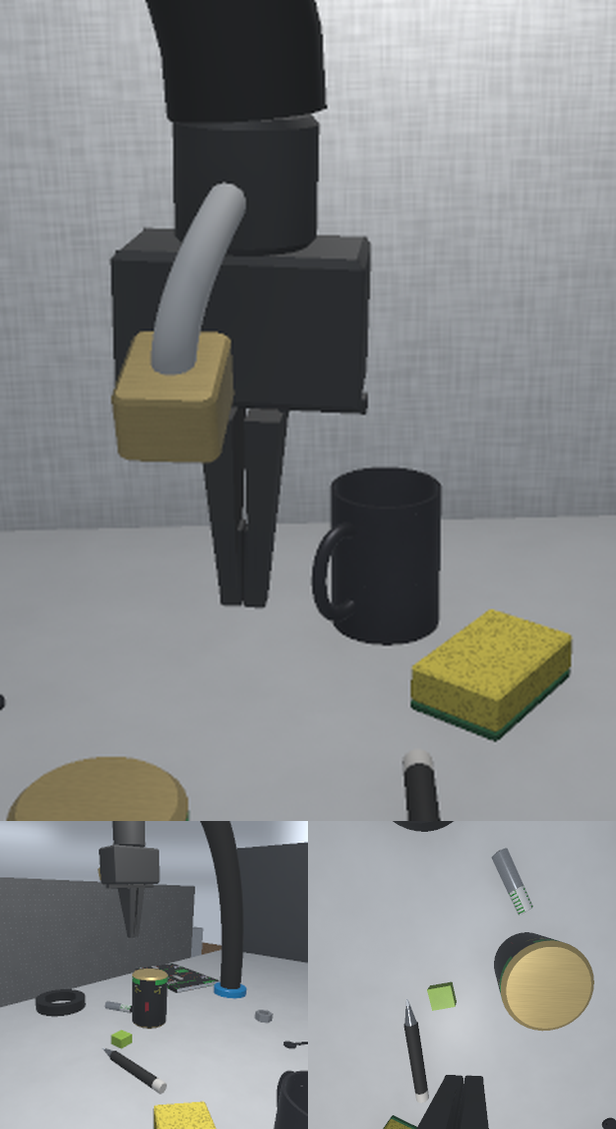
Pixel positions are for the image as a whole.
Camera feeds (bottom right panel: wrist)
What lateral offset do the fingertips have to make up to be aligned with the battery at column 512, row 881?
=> 3.5cm to the right
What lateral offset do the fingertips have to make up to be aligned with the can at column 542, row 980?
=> 5.2cm to the right
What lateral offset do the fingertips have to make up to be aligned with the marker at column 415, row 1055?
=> 8.1cm to the left
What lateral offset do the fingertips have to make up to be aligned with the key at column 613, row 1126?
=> 19.6cm to the right
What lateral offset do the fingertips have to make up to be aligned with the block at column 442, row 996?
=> 4.3cm to the left
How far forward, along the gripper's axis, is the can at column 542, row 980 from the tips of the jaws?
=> 8.4cm
